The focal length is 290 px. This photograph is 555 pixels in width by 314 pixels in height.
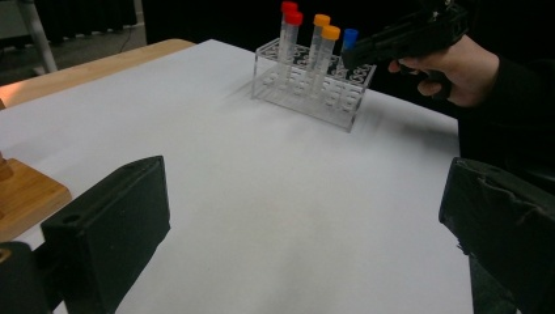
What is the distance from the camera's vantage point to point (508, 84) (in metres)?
0.32

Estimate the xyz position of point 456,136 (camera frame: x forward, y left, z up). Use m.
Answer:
(0.429, -0.271, 0.032)

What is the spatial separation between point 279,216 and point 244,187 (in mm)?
47

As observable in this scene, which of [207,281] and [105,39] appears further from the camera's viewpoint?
[105,39]

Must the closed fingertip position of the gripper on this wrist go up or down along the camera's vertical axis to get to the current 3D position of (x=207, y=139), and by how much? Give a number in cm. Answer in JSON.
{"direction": "up", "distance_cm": 2.9}

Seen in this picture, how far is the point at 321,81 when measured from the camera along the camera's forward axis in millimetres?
384

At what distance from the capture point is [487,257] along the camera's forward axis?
0.07 metres

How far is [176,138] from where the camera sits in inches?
12.85

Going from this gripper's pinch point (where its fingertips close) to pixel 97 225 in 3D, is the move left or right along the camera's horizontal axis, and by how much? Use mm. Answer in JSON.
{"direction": "left", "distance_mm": 48}

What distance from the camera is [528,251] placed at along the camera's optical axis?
0.206ft

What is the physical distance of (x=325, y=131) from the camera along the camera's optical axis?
15.14 inches

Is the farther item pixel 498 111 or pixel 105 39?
pixel 105 39

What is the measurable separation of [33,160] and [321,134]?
0.31 m

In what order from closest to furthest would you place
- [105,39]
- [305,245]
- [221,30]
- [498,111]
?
[305,245], [498,111], [221,30], [105,39]

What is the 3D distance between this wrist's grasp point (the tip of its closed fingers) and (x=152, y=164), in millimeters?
56

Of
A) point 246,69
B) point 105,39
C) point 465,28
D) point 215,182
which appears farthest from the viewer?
point 105,39

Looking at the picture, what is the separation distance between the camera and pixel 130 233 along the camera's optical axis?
70 mm

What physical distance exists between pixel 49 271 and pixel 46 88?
467 mm

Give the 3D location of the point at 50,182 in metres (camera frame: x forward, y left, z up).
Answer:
(0.233, 0.187, -0.021)

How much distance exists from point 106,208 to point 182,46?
0.62m

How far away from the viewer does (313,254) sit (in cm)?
23.4

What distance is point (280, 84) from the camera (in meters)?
0.41

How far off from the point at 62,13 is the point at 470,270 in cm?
250.5

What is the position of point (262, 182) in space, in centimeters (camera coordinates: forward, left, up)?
(29.1, 1.5, -2.5)

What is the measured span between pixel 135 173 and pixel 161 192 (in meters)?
0.01

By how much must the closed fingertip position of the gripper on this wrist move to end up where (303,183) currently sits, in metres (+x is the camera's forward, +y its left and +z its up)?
(0.184, -0.017, -0.020)

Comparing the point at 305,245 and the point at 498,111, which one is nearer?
the point at 305,245
